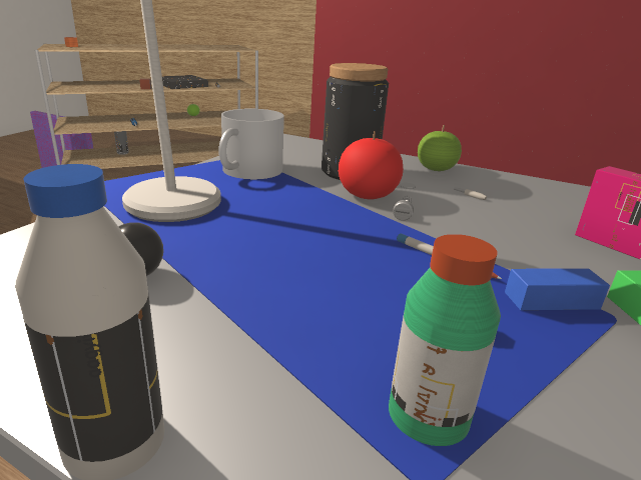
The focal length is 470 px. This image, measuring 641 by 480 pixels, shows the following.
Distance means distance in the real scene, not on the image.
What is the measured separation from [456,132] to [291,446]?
2.511 feet

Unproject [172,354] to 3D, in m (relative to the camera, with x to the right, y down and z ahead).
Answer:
(-0.103, 0.080, 0.320)

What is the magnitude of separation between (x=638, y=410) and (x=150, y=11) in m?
0.55

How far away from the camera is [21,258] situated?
1.387ft

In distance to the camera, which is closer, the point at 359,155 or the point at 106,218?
the point at 106,218

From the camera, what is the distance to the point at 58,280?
184 millimetres

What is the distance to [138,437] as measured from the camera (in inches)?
9.12

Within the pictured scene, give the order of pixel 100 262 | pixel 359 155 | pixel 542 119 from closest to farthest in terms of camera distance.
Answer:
pixel 100 262 < pixel 359 155 < pixel 542 119

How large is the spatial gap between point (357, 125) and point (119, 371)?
495 mm

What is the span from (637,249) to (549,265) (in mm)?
101

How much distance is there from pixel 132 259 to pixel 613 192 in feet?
1.61

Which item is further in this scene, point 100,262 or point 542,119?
point 542,119

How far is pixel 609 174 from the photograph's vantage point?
50.4cm

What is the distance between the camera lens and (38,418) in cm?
26.2

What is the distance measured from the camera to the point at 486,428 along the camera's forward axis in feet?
0.93

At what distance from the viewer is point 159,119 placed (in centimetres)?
52.3

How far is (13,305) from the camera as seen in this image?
0.36 m

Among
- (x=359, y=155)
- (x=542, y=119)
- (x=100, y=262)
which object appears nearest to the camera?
(x=100, y=262)

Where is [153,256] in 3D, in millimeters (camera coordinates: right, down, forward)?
(-141, 14, 388)

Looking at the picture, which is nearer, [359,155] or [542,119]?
[359,155]

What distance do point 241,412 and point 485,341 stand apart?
14.5 cm

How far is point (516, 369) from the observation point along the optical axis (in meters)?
0.33

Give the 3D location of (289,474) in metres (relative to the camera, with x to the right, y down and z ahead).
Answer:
(-0.016, 0.123, 0.245)
